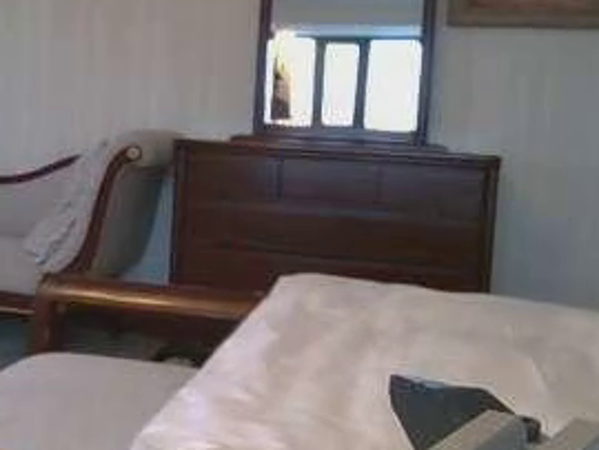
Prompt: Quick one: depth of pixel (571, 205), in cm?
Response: 351.1

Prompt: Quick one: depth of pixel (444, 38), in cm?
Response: 348.7

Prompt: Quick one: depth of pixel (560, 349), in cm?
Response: 130.7

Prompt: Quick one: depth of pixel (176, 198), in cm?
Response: 319.7

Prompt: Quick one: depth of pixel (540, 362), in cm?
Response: 121.4

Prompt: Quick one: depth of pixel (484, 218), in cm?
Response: 309.9

